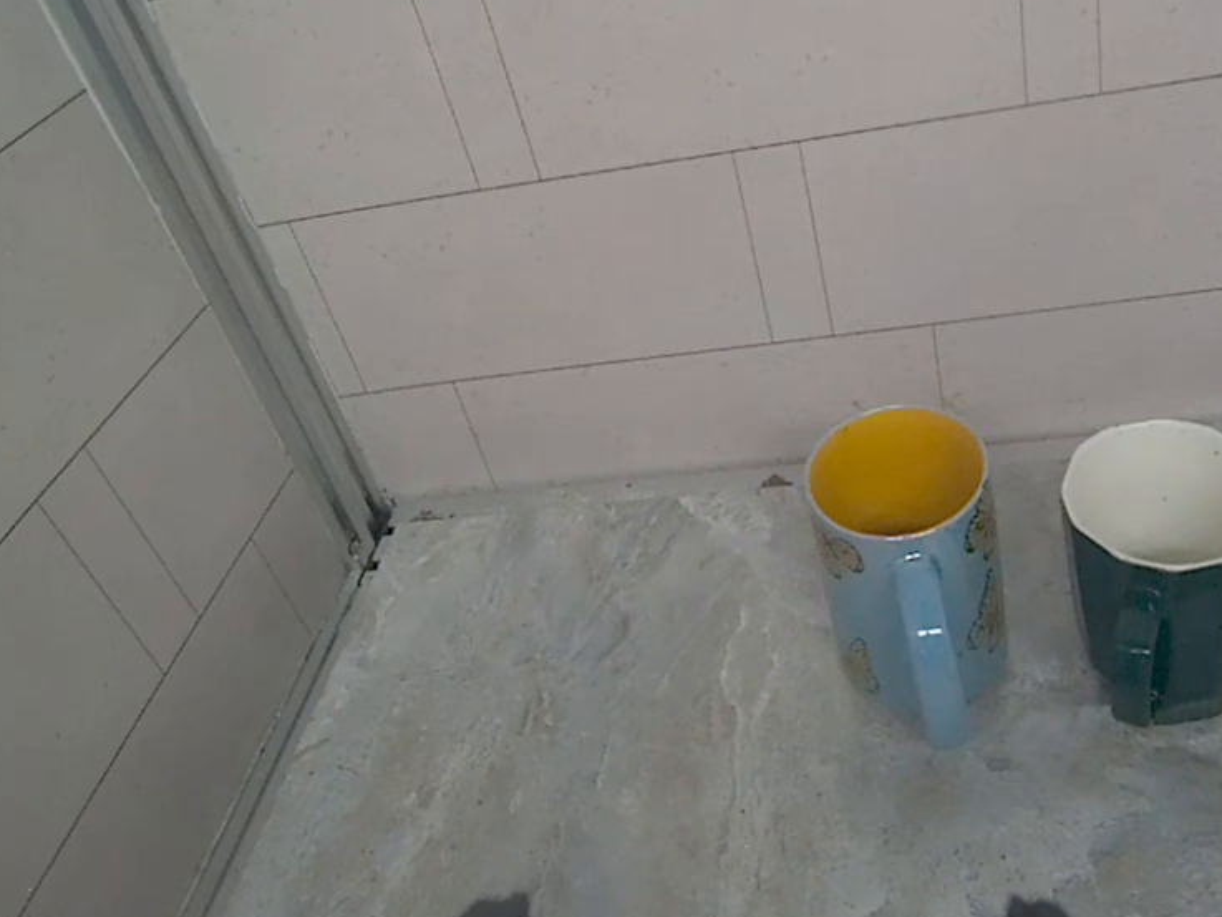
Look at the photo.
**Question:** If the picture were mirrored vertically, on which side of the dark green mug at (1169, 490) would the teal mug at (892, 483) show up, left or right?
**Answer:** Left

**Question:** In the camera image, which one lacks the other on its right side: the teal mug at (892, 483) or the dark green mug at (1169, 490)?
**Answer:** The dark green mug

